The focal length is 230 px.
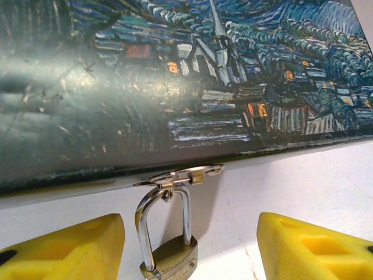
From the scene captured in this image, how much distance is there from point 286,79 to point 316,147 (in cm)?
2.7

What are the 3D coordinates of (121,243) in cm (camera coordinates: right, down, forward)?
(-2.6, 4.2, 9.2)

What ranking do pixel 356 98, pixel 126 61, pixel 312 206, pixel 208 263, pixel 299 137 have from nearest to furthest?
pixel 126 61 → pixel 299 137 → pixel 356 98 → pixel 208 263 → pixel 312 206

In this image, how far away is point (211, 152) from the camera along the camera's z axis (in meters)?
0.062

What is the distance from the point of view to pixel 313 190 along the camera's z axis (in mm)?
199

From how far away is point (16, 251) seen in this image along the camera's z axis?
64 millimetres

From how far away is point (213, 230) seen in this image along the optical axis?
5.82 inches

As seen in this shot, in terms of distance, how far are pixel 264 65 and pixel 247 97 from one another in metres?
0.017

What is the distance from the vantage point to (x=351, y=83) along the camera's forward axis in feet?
0.340

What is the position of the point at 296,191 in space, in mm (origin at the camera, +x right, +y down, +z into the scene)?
(92, 44, 190)

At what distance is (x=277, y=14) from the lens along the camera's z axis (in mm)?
93

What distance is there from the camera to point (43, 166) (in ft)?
0.145

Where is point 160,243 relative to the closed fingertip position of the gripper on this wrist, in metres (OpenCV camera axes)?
(-0.017, 0.026, 0.038)

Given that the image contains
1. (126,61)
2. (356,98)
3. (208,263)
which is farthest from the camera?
(208,263)

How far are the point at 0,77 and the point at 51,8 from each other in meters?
0.021

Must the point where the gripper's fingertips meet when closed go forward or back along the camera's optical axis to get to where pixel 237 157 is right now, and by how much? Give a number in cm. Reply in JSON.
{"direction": "back", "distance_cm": 2.7}

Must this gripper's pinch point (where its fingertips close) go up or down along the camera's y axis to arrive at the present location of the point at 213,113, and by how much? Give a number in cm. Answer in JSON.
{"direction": "up", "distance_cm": 4.2}

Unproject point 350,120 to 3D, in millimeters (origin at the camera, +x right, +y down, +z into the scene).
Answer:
(69, -8, 96)

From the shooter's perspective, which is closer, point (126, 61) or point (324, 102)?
point (126, 61)

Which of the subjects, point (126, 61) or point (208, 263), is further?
point (208, 263)

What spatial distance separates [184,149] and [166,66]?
2.4 centimetres

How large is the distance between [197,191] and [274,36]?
101 millimetres

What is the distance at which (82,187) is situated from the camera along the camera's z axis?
5.1 cm

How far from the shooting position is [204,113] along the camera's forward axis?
0.211ft

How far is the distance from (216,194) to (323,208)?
0.361 ft

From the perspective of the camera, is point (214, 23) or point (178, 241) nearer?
point (214, 23)

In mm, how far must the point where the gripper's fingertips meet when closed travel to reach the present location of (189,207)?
7
